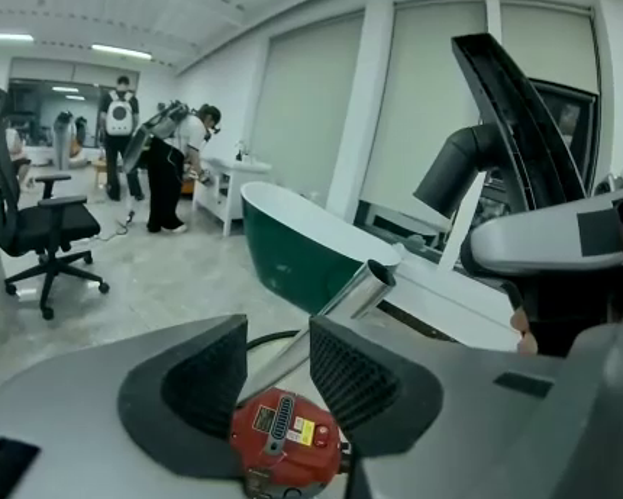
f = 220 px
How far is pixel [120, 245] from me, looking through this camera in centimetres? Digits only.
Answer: 142
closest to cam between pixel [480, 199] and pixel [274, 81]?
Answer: pixel [480, 199]
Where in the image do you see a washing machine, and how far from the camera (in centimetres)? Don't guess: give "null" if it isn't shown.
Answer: null
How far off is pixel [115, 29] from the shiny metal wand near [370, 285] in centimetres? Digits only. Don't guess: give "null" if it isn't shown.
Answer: 521
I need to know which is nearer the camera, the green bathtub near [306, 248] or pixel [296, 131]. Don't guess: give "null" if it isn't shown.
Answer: green bathtub near [306, 248]
